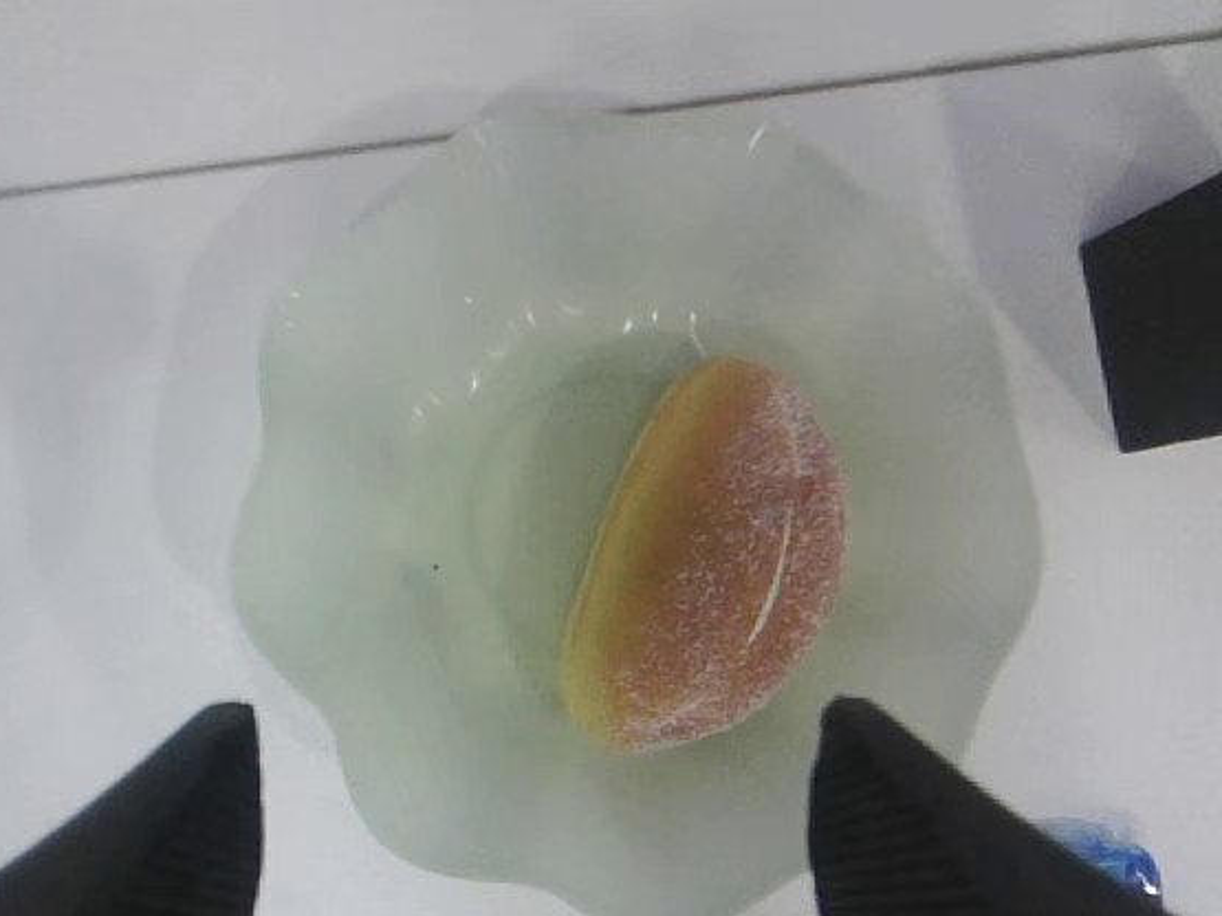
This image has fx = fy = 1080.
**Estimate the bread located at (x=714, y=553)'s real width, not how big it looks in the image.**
About 65 mm.

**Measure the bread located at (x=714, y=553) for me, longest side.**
About 109 mm.

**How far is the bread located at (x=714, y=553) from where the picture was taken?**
About 272 mm.

